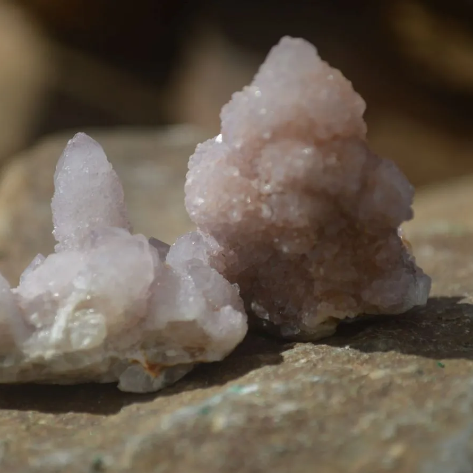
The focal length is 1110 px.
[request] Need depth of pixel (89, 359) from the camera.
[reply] About 141 mm
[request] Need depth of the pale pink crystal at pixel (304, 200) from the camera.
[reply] About 145 mm
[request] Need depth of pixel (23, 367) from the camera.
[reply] About 141 mm
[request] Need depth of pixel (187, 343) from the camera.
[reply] About 144 mm
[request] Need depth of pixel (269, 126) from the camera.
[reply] About 144 mm
